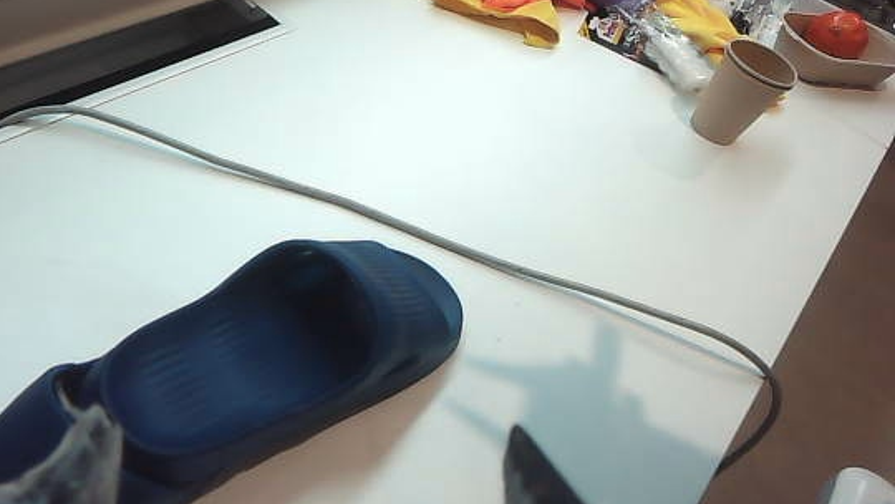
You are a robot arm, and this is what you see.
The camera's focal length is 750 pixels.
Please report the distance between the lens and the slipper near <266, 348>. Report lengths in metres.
Close to 0.468 m.
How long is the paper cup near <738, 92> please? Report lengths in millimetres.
It measures roughly 115 mm.
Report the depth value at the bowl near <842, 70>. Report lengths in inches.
Approximately 38.6 in.
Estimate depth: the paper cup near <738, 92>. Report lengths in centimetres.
That's 79.8 cm.
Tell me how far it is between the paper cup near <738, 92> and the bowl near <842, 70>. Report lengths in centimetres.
It comes to 29.1 cm.
